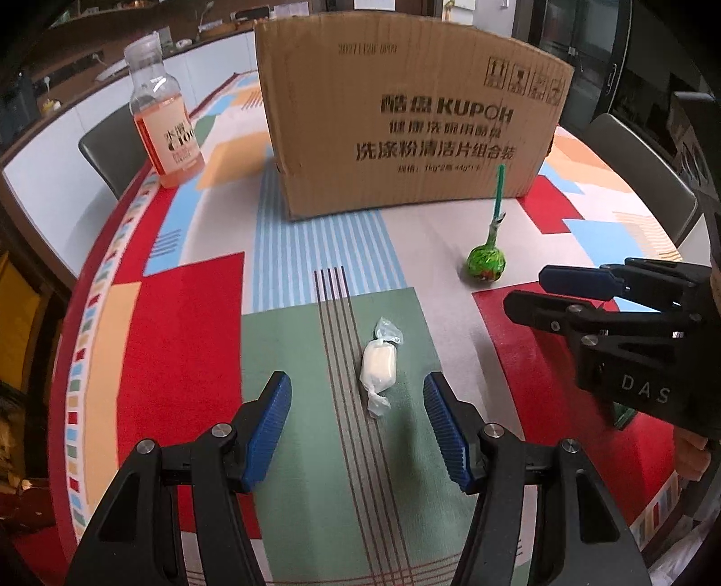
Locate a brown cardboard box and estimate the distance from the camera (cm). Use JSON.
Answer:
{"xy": [406, 113], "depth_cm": 14.2}

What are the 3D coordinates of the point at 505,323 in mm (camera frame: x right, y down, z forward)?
(95, 11, 160)

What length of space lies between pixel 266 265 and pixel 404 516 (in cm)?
17.6

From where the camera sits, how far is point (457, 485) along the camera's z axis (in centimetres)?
11.2

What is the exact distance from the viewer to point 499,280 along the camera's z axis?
0.584 ft

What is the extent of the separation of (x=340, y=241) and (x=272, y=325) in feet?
0.256

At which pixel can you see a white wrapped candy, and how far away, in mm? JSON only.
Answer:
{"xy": [379, 365], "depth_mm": 135}

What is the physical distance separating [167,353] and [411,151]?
0.214 metres

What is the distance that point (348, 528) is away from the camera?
0.102 m

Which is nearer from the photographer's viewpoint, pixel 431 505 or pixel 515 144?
pixel 431 505

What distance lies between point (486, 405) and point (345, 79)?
19.8 centimetres

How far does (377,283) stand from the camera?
0.176 metres

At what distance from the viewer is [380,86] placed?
123 millimetres

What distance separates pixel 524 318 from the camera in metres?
0.127

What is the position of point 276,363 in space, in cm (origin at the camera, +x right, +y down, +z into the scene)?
(-4.5, 3.2, 14.8)

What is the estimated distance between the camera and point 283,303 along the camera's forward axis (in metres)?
0.169

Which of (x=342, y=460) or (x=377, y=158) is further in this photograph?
(x=377, y=158)

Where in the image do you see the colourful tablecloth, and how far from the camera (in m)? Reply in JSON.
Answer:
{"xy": [180, 325], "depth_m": 0.160}

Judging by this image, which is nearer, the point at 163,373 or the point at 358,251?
the point at 163,373

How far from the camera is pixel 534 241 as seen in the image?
0.200 metres
